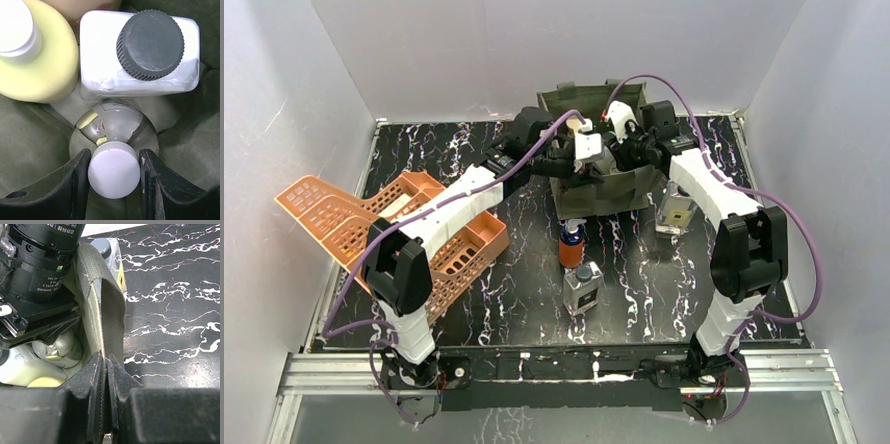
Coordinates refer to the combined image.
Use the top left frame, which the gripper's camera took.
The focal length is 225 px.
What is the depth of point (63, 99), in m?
0.275
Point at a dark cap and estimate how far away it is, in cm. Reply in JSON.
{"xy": [139, 54], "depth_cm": 11.7}
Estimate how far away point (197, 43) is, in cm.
13.5
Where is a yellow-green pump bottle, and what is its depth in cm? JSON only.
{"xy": [20, 51], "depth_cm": 12.2}
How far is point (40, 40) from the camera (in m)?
0.138
